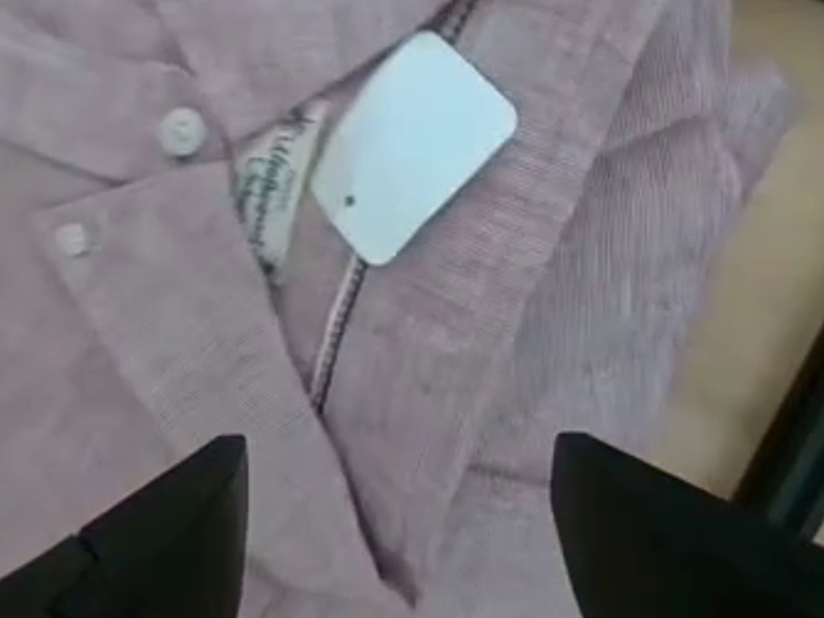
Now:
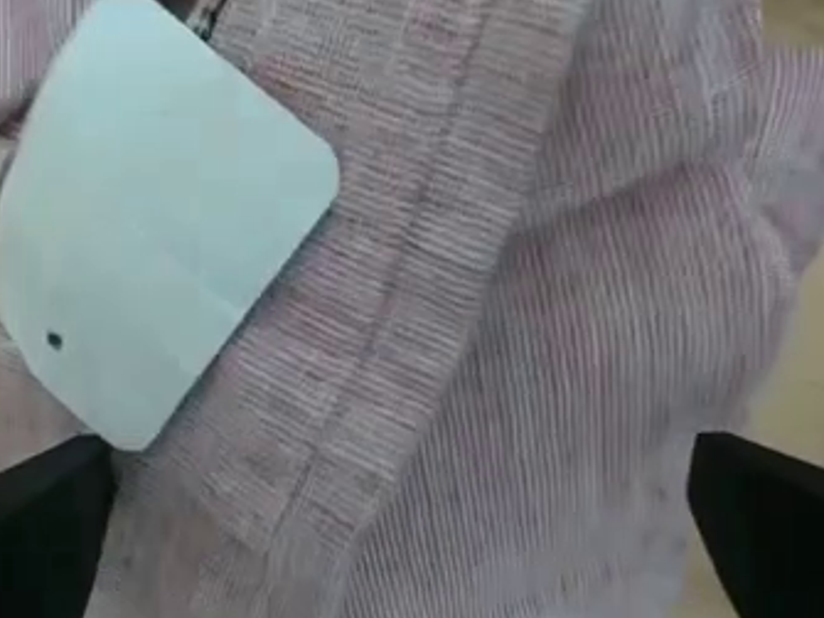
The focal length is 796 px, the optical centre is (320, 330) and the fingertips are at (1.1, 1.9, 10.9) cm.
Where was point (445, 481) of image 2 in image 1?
[549, 289]
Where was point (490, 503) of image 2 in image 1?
[572, 305]
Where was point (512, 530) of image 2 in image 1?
[582, 322]
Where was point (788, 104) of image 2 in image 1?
[747, 91]
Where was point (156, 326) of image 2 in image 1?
[410, 196]
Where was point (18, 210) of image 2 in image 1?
[340, 136]
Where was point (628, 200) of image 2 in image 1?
[656, 139]
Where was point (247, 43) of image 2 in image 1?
[473, 55]
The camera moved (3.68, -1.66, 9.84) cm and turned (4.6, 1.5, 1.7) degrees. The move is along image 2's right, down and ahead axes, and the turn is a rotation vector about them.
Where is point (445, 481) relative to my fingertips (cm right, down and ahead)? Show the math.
In image 1: (549, 289)
Lens distortion: small
Corrected for the turn = (549, 289) rotated by (-4.6, -1.5, -1.7) degrees = (526, 347)
Parallax in y = 347 − 481 = -134 px
Pixels from centre = 347 − 330 = 17 px
Depth = (focal length × move down − pixels from centre × move ahead) ÷ parallax = (796 × (-1.66) − 17 × 9.84) ÷ (-134) = (-1321.36 − 167.28) ÷ (-134) = -1488.64 ÷ (-134) = 11.1 cm
Right of the camera = (x − centre x) × depth ÷ focal length = (445 − 320) × 11.1 ÷ 796 = 1.7 cm
Down from the camera = (y − centre y) × depth ÷ focal length = (481 − 330) × 11.1 ÷ 796 = 2.1 cm
From the fingertips = (right, down, depth) − fingertips = (1.7, 2.1, 11.1) − (1.1, 1.9, 10.9) = (0.6, 0.2, 0.2) cm
Is that point where the fingertips would close? yes
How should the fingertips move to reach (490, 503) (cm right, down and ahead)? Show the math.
In image 1: (572, 305)
Lens distortion: small
Corrected for the turn = (572, 305) rotated by (-4.6, -1.5, -1.7) degrees = (549, 362)
Parallax in y = 362 − 503 = -141 px
Pixels from centre = 362 − 330 = 32 px
Depth = (focal length × move down − pixels from centre × move ahead) ÷ parallax = (796 × (-1.66) − 32 × 9.84) ÷ (-141) = (-1321.36 − 314.88) ÷ (-141) = -1636.24 ÷ (-141) = 11.6 cm
Right of the camera = (x − centre x) × depth ÷ focal length = (490 − 320) × 11.6 ÷ 796 = 2.5 cm
Down from the camera = (y − centre y) × depth ÷ focal length = (503 − 330) × 11.6 ÷ 796 = 2.5 cm
From the fingertips = (right, down, depth) − fingertips = (2.5, 2.5, 11.6) − (1.1, 1.9, 10.9) = (1.4, 0.6, 0.7) cm
Is that point where the fingertips would close? yes
